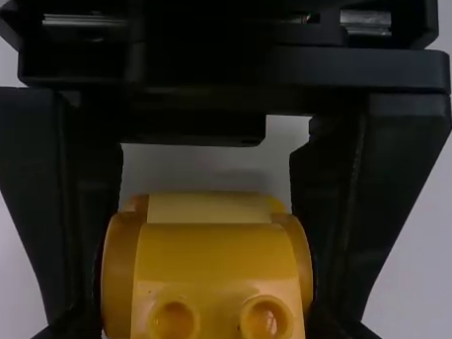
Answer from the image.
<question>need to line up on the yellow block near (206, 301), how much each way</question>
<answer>0.0 centimetres to the right, then 1.9 centimetres up</answer>
